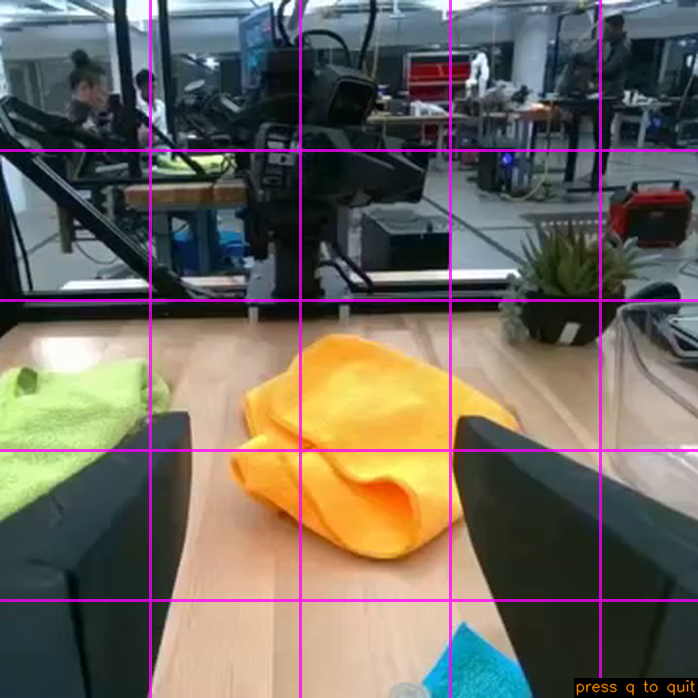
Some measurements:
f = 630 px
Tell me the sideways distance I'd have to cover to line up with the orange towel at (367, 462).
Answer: Right: 56 millimetres.
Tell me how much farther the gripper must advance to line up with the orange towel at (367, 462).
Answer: Approx. 276 millimetres.
